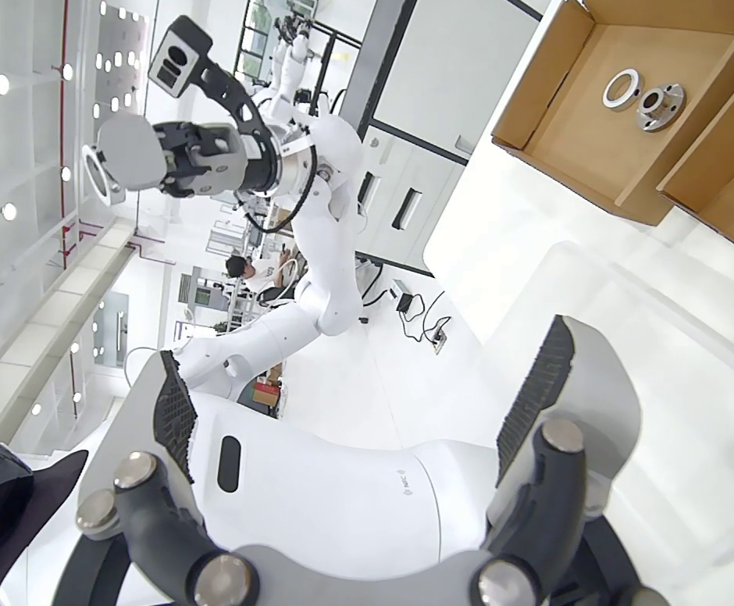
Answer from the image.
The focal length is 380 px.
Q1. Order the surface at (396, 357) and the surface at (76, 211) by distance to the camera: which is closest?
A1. The surface at (396, 357).

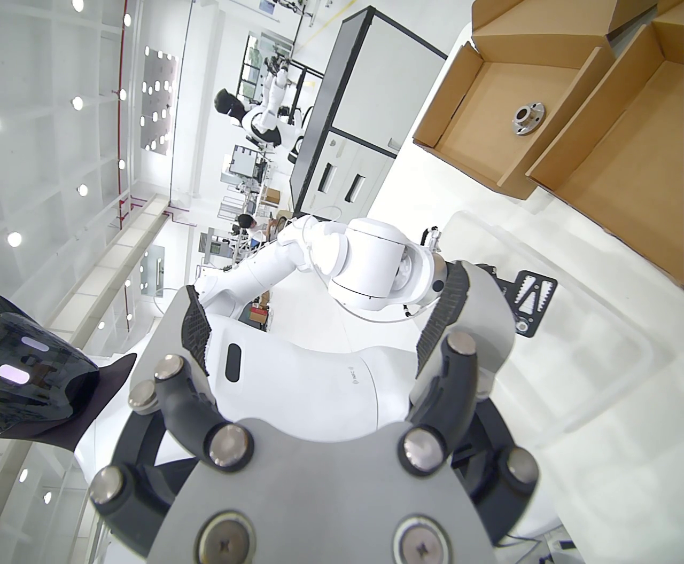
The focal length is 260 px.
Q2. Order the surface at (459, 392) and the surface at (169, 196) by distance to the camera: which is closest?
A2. The surface at (459, 392).

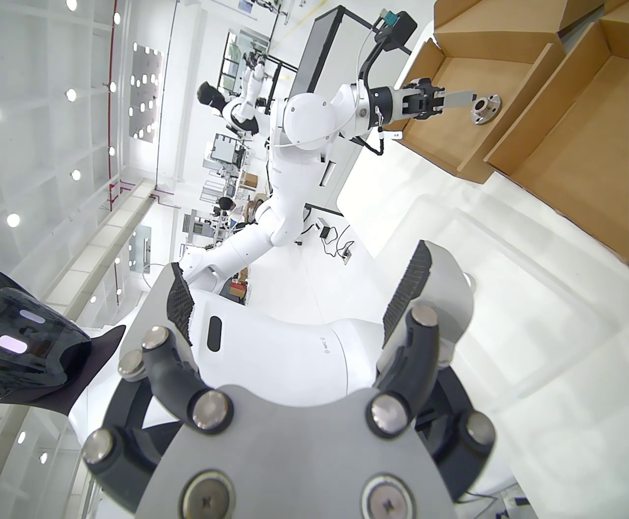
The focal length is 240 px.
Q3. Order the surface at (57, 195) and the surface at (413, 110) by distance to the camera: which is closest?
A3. The surface at (413, 110).

